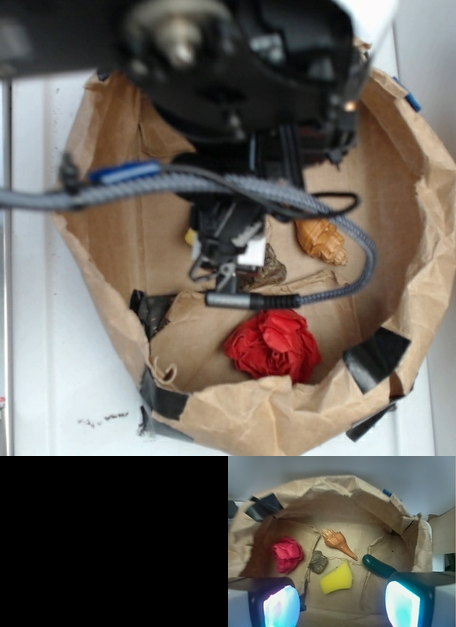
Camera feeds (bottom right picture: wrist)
nearest pick (the spot at pixel <291, 526>, the paper bag at pixel <334, 491>): paper bag at pixel <334, 491>
the spot at pixel <365, 540> range from camera (centimetres): 23
closest between the spot at pixel <421, 534> and the spot at pixel <238, 475>: spot at pixel <421, 534>
depth reading for the spot at pixel <313, 621> (centimetres): 20
further back: the spot at pixel <357, 597> or the spot at pixel <249, 549>: spot at pixel <357, 597>
the paper bag at pixel <334, 491> → the spot at pixel <238, 475> length (centimetres): 18
